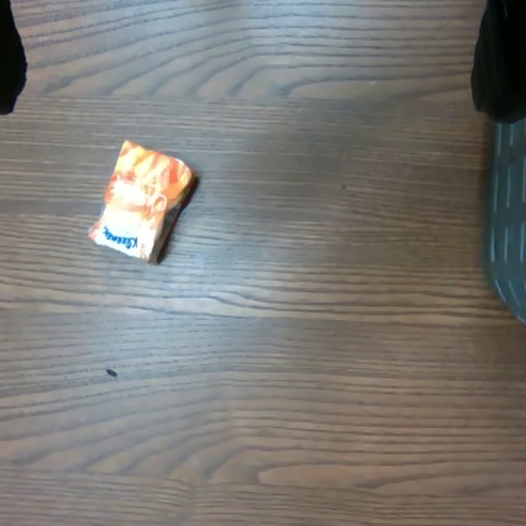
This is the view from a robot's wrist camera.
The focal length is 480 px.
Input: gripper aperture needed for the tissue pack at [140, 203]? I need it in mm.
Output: Probably around 52 mm.
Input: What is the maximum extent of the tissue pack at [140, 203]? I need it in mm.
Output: That's around 74 mm.
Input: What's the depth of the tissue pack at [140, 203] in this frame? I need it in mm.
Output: Close to 323 mm.
